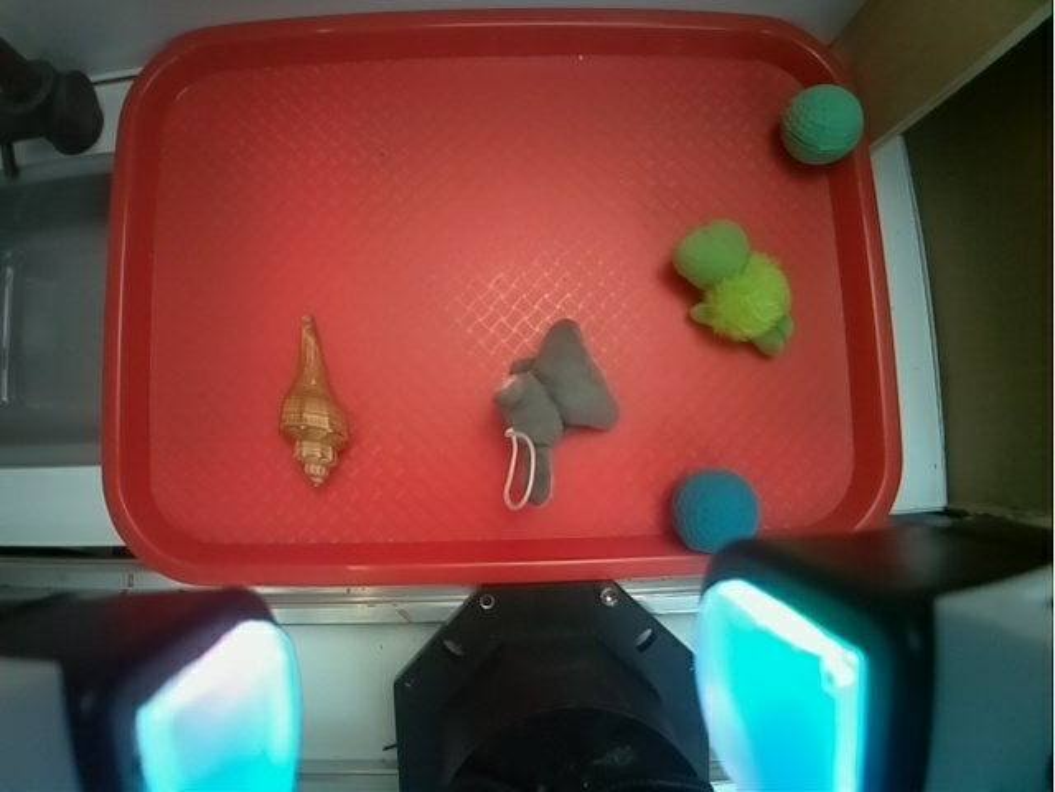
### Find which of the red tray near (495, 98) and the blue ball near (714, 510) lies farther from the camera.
The red tray.

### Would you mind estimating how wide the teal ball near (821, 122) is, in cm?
4.3 cm.

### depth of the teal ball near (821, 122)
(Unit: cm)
27.9 cm.

